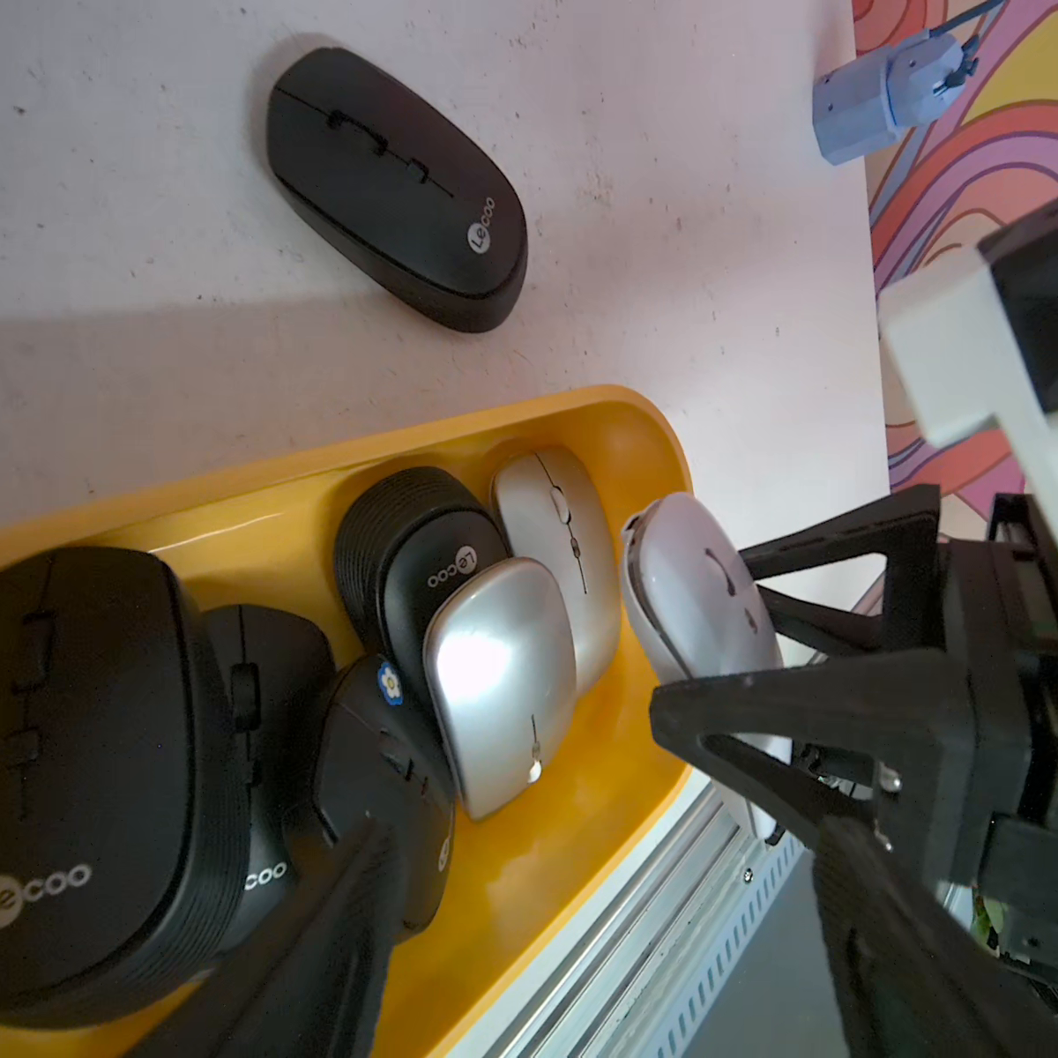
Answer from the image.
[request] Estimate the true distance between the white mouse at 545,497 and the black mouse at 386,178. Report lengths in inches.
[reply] 4.7 in
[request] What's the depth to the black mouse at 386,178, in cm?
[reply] 19.1 cm
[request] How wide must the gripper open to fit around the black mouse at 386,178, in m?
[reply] 0.058 m
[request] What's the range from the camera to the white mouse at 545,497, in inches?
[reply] 9.8 in
